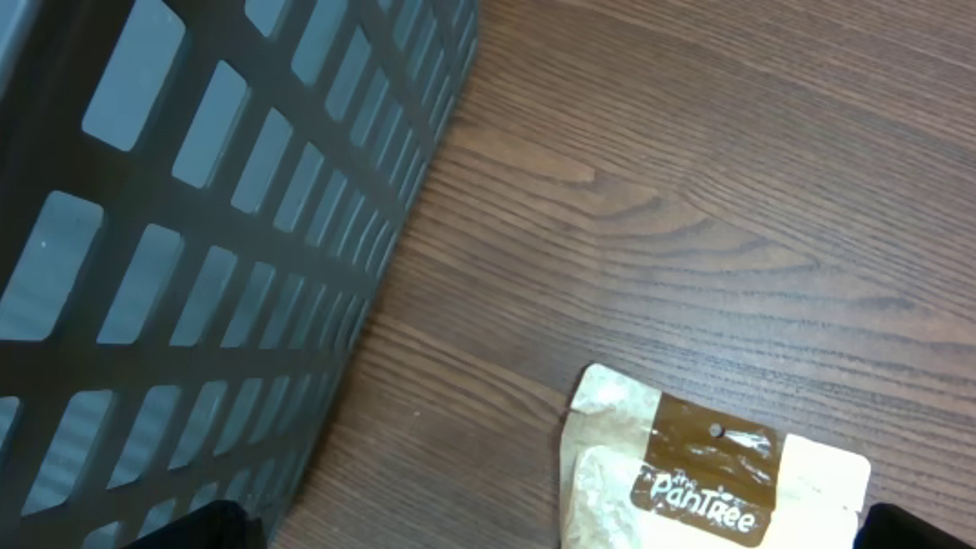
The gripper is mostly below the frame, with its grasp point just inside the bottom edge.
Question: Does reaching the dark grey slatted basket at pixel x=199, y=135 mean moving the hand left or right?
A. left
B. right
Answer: A

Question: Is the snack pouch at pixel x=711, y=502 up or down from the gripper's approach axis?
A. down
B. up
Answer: A

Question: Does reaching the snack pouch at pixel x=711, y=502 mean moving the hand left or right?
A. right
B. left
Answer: A

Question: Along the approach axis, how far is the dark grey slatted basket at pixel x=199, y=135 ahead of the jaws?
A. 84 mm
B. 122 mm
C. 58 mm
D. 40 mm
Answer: C

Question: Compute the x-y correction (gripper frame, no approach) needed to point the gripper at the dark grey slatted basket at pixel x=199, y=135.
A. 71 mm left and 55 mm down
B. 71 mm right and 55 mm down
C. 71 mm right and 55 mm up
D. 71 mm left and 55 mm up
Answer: D

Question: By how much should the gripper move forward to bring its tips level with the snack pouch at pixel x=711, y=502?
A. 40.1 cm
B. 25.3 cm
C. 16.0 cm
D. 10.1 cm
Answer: C

